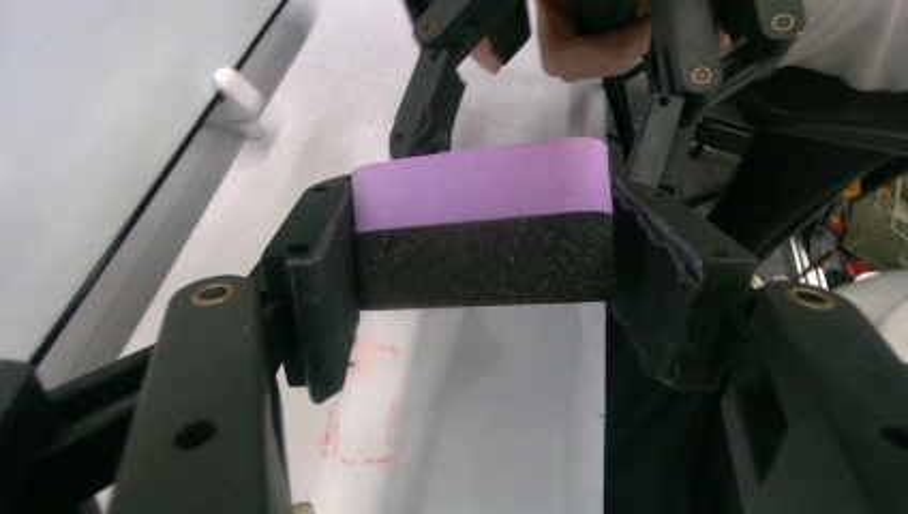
Prompt: gripper aperture needed for the purple eraser? Answer in a sentence.
Response: To fit around the purple eraser, the fingers should spread 1.6 cm.

Prompt: What would the purple eraser measure tip to tip? Answer in a sentence.
Response: End to end, the purple eraser spans about 5.5 cm.

Prompt: What's the z-distance of the purple eraser from the camera? Answer in a sentence.
Response: The purple eraser lies at roughly 9.8 cm from the camera.

